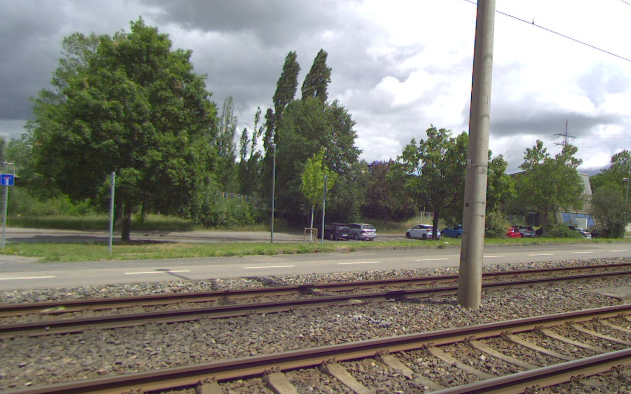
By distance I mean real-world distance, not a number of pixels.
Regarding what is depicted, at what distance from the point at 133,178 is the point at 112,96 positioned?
3800 mm

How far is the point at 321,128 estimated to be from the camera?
45.2 metres

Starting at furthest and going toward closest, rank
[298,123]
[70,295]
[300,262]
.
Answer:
1. [298,123]
2. [300,262]
3. [70,295]

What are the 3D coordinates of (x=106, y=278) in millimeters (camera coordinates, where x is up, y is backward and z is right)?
(-1641, -10290, -4286)

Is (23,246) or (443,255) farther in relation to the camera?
(23,246)

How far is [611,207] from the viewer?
38.2 m

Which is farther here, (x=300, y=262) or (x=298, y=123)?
(x=298, y=123)

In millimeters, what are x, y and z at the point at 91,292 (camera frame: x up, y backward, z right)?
(-1476, -7972, -3541)

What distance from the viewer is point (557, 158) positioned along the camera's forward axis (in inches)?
2049

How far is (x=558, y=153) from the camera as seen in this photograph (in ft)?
174

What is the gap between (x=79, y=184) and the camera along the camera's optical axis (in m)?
23.9

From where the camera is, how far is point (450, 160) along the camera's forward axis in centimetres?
3357

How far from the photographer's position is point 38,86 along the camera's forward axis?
3786 cm

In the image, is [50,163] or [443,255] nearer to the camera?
[443,255]

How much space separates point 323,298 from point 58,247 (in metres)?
16.6

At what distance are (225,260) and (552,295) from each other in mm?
9909

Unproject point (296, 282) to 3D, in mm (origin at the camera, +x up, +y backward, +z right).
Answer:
(-1522, -8795, -335)

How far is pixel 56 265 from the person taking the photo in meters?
13.8

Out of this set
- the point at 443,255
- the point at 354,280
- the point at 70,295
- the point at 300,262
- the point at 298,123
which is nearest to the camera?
the point at 70,295

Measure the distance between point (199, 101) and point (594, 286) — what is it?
22.2 metres

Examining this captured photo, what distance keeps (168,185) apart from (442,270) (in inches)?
667

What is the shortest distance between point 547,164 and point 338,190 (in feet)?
81.4

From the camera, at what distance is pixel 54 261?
14.9 meters
